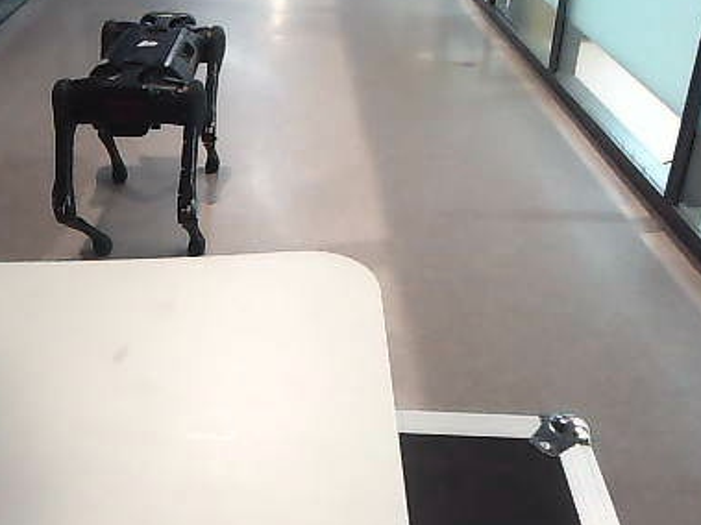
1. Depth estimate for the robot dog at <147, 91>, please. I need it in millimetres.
1732 millimetres.
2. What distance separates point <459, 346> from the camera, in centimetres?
174.9 centimetres.
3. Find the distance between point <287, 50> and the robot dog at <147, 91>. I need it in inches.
74.3 inches.
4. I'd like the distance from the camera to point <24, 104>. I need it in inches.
113.3 inches.
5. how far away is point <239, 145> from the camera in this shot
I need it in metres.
2.633 metres.
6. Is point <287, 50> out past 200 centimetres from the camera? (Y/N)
Y.
